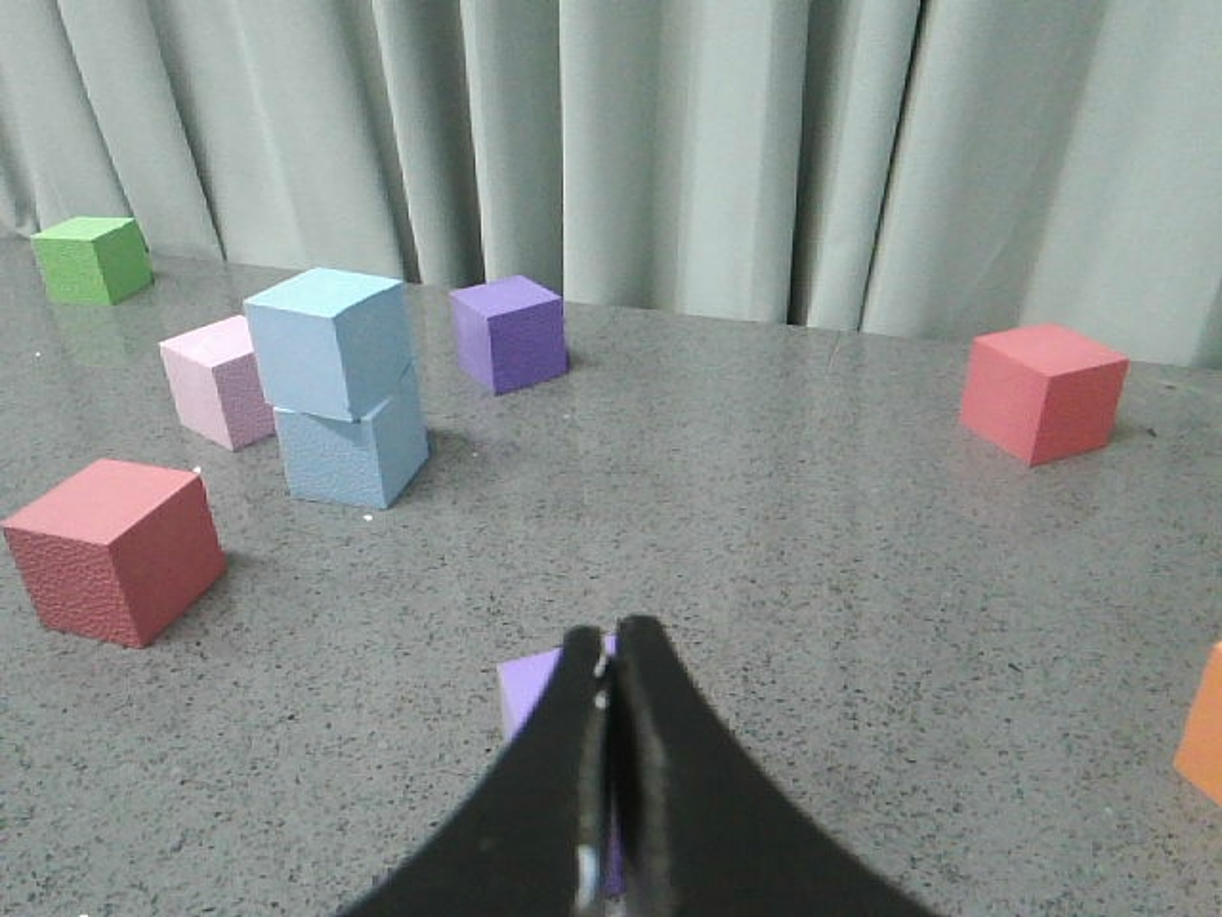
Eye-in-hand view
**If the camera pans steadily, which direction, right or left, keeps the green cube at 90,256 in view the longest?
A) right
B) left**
B) left

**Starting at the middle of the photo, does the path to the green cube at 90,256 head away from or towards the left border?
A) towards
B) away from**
A) towards

